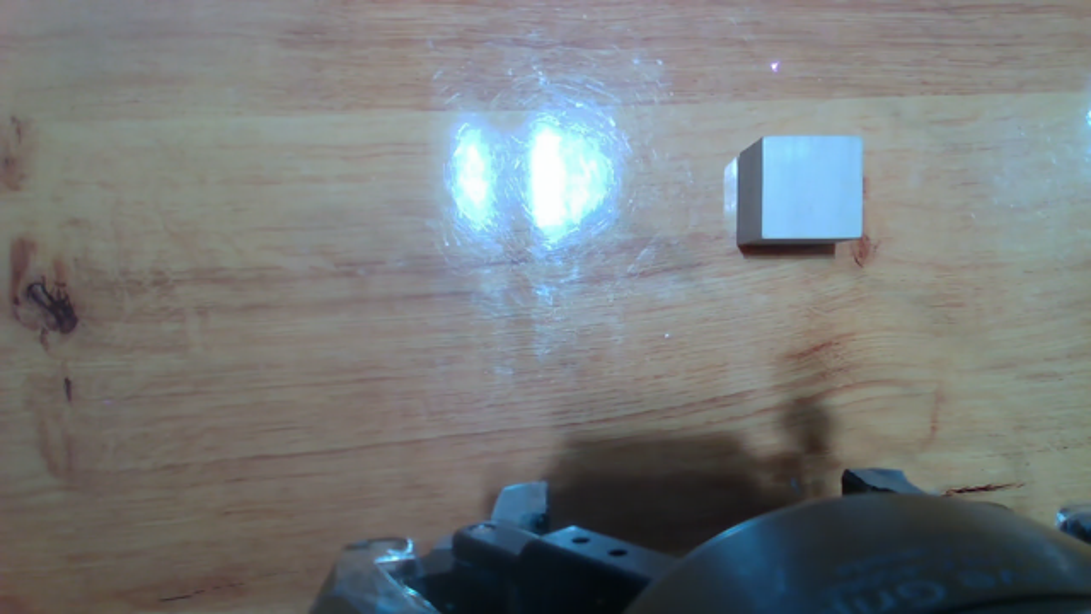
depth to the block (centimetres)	38
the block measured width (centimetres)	6
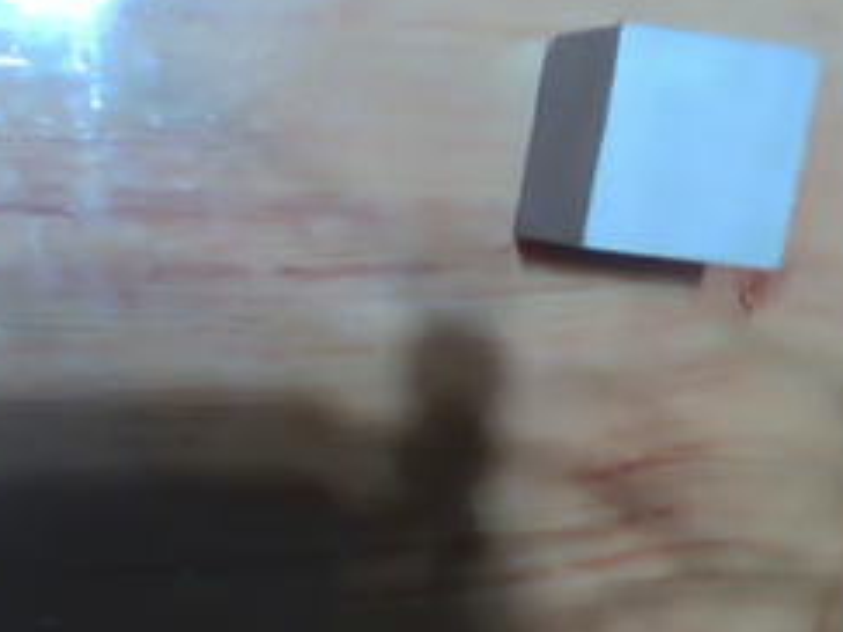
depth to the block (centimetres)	36
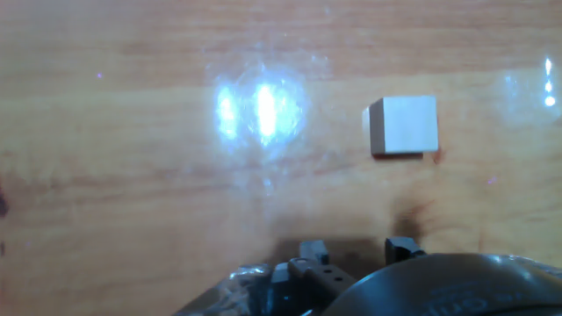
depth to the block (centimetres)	36
